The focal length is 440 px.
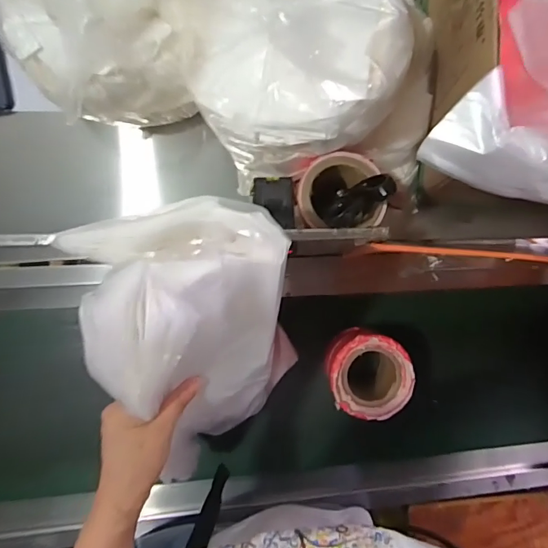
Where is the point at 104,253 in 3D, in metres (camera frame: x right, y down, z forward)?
(-0.142, -0.020, 0.434)

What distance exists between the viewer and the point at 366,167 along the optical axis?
508mm

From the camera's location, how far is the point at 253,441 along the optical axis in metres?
0.768

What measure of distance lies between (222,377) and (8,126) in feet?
1.797

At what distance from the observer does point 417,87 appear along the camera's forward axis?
0.559 metres

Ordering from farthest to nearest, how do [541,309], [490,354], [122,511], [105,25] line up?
[490,354] > [541,309] > [105,25] > [122,511]

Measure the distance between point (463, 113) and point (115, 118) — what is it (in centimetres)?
43.4

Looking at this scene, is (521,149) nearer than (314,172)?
Yes

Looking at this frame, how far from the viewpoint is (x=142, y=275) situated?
341 mm

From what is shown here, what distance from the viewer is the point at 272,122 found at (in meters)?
0.472

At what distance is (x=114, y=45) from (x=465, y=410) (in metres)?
0.956

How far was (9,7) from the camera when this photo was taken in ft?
1.797

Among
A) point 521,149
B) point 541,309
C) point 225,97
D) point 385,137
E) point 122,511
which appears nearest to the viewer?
point 521,149

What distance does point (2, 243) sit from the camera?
1.598 ft

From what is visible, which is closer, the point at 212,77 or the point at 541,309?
the point at 212,77

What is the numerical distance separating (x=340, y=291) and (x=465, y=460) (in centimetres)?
60.7

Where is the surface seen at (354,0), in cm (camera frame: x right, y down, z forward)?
(7.5, -24.2, 37.3)

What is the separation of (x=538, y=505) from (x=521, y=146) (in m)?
0.734

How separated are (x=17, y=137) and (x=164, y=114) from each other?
295 mm

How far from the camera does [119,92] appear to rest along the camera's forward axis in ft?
1.829

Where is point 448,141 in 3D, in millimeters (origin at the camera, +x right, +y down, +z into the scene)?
(164, -123, 377)

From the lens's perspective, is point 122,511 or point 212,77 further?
point 212,77

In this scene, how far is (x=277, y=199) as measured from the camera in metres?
0.510
